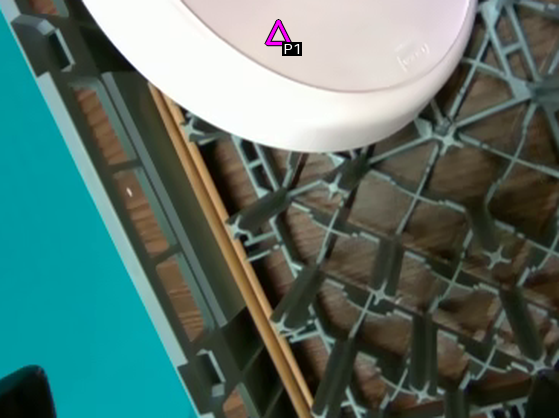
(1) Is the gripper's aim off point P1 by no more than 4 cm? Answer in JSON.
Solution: {"answer": false}
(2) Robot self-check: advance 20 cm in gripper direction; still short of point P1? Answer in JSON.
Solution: {"answer": false}
